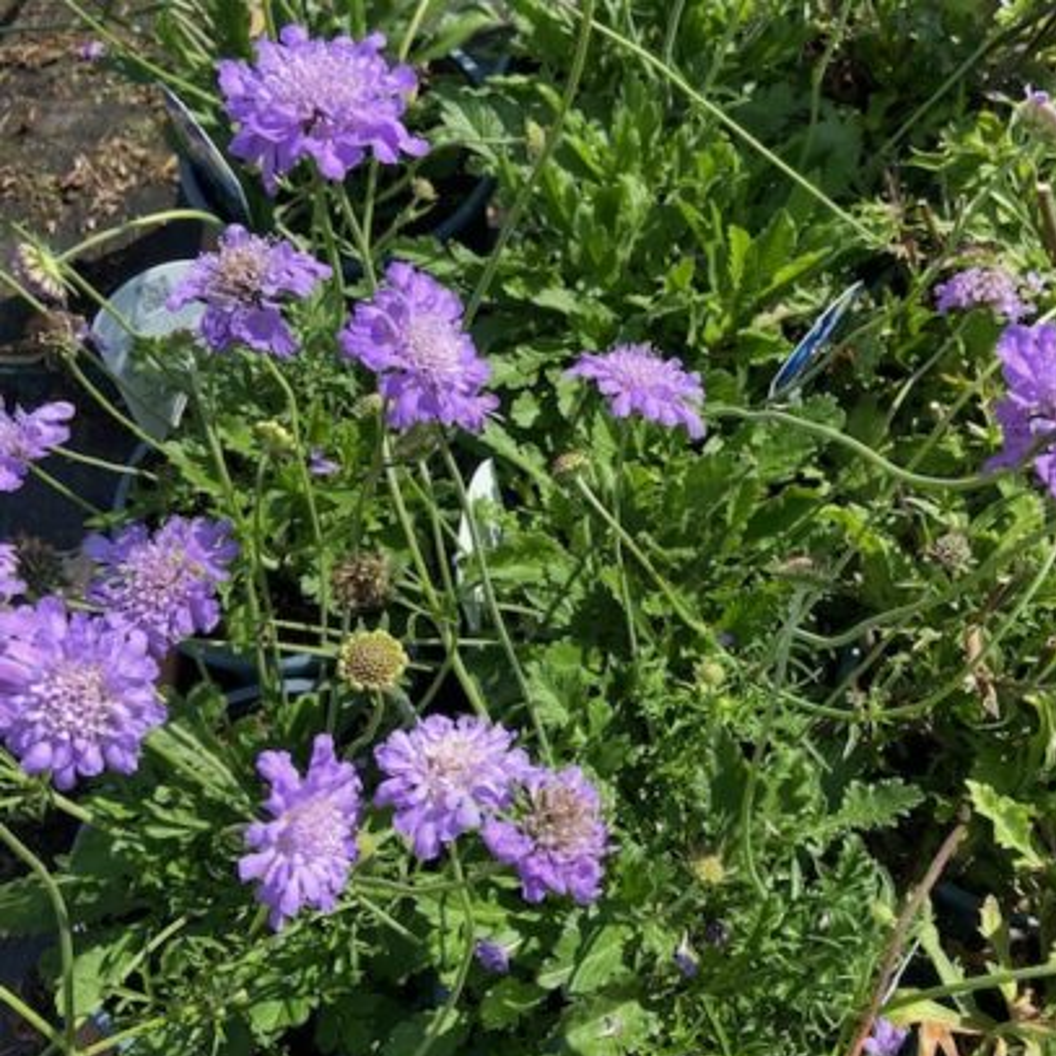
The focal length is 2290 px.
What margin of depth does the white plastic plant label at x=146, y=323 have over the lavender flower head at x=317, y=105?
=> 23.7 cm.
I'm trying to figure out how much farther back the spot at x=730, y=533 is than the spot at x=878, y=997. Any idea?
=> 10.8 cm.
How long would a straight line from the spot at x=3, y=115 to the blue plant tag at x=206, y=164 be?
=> 28.2 cm.
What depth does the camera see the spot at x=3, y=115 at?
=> 110.2 cm.
